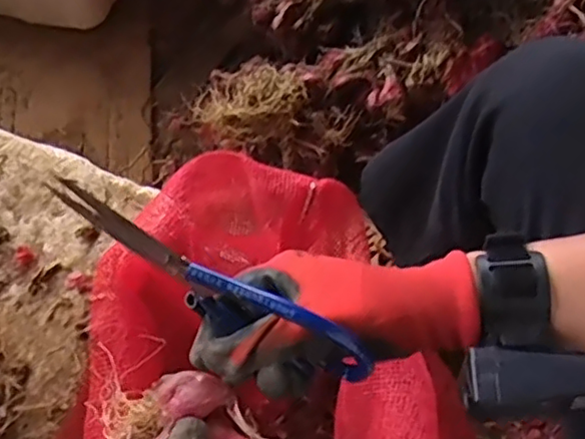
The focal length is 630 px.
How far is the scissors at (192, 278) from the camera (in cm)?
35.3
